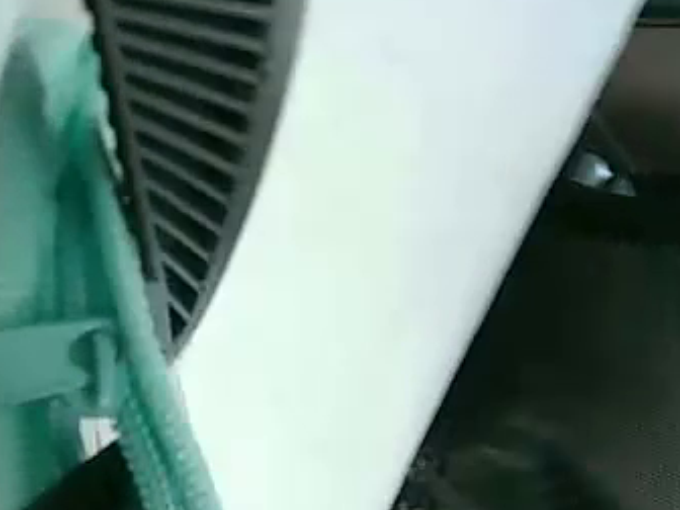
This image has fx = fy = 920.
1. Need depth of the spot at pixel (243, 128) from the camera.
5.1 in
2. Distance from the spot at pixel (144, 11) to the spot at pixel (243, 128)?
0.8 in
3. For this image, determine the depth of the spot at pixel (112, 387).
4.7 in
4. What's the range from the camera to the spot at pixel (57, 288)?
4.9 in
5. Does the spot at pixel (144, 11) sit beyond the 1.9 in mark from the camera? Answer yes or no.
yes
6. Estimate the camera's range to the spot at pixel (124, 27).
4.7 in
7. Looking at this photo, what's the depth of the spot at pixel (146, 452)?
4.7 in
